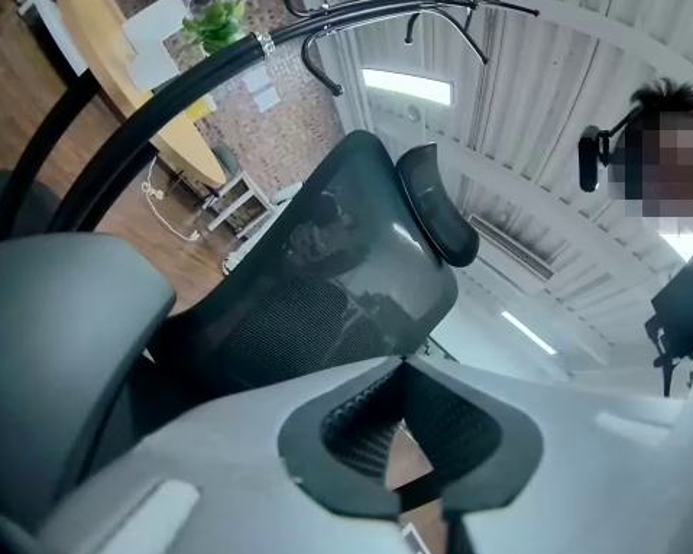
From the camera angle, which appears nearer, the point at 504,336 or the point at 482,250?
the point at 482,250

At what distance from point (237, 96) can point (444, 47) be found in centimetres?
226.0

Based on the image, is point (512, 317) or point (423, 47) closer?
point (423, 47)

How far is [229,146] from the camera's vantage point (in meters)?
2.292

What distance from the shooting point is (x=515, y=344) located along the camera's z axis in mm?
3239

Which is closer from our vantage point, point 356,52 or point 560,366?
point 356,52

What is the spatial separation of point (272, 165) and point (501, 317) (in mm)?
4591

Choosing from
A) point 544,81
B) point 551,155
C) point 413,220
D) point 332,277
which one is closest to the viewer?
point 332,277

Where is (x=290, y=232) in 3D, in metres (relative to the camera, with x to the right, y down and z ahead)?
(-0.084, -0.064, 0.320)

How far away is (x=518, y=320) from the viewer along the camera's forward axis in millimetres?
2837

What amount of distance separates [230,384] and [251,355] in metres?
0.060

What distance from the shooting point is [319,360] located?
0.390 meters

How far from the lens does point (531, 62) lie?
30.24 inches

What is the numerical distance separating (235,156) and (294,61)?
1.361m

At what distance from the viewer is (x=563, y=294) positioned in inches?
85.65

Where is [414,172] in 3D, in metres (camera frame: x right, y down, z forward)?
(0.137, -0.219, 0.407)

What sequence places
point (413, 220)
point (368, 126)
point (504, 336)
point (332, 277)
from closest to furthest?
point (332, 277), point (413, 220), point (368, 126), point (504, 336)

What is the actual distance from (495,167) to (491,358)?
3384mm

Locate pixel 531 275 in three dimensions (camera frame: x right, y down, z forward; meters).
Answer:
(2.272, 0.057, 2.113)

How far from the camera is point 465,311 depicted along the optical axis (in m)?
3.817

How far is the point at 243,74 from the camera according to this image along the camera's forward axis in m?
1.784

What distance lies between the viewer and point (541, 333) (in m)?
2.773

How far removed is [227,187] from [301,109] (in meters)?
1.378
